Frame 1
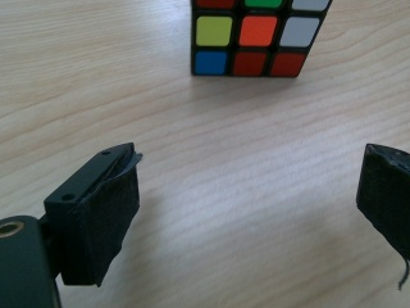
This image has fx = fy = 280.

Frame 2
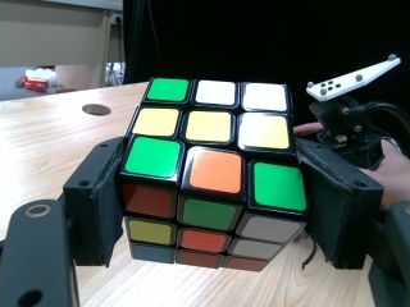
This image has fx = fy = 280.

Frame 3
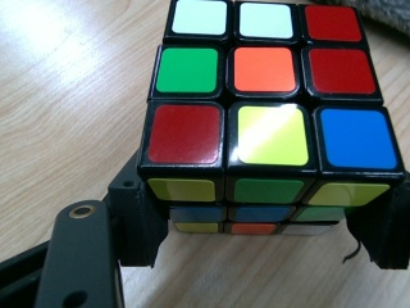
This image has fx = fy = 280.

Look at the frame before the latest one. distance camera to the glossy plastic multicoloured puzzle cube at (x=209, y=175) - 0.08 metres
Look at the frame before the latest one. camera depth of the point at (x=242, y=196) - 0.08 metres
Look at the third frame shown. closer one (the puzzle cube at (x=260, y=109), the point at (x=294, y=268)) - The puzzle cube at (x=260, y=109)
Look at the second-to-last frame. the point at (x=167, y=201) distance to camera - 0.09 metres
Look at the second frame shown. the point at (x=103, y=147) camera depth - 0.09 metres
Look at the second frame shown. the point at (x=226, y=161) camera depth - 0.09 metres
